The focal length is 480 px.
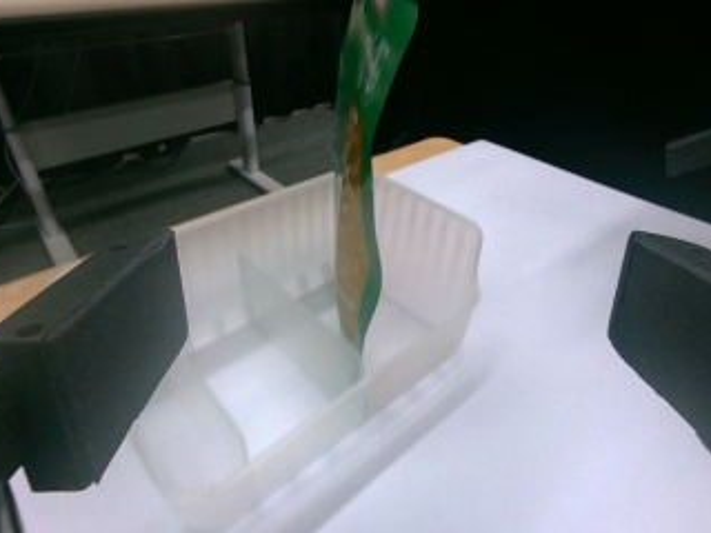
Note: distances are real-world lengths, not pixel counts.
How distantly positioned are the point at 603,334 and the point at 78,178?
82.92 inches

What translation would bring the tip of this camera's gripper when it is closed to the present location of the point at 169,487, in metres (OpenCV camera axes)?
(-0.088, 0.101, 0.104)

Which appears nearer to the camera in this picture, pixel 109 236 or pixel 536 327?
pixel 536 327

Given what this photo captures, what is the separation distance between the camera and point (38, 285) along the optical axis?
41.8cm

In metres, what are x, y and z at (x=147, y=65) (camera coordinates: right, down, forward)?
(-0.794, -0.770, 1.855)

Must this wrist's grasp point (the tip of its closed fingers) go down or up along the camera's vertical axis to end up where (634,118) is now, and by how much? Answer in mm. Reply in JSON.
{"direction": "up", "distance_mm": 334}

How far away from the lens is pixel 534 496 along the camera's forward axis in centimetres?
26.2

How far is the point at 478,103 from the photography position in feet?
4.762

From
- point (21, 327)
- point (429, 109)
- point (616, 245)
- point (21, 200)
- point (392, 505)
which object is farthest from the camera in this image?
point (21, 200)

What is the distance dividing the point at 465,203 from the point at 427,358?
26.6 centimetres

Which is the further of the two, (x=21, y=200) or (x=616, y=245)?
(x=21, y=200)

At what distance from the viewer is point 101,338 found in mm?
81

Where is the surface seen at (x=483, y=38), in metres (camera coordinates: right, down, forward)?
(0.366, -0.652, 1.366)

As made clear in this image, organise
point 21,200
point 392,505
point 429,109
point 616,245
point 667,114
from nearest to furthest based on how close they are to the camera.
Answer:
1. point 392,505
2. point 616,245
3. point 667,114
4. point 429,109
5. point 21,200

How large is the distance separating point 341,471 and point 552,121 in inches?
48.75

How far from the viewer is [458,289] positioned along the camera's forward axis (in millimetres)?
339

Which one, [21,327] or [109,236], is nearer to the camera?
[21,327]

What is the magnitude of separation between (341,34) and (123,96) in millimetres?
1173

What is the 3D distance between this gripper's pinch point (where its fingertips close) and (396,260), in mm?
278

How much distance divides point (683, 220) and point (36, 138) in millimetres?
1654

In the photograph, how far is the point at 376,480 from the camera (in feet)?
0.880

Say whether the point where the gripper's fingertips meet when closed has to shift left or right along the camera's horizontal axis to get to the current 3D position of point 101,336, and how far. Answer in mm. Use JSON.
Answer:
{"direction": "left", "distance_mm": 50}

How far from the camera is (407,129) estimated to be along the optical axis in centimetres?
160.6

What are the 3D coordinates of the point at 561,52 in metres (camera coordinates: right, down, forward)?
(0.515, -0.538, 1.190)

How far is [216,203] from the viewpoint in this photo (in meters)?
1.837

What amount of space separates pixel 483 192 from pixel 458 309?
286mm

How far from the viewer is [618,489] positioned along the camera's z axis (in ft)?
0.872
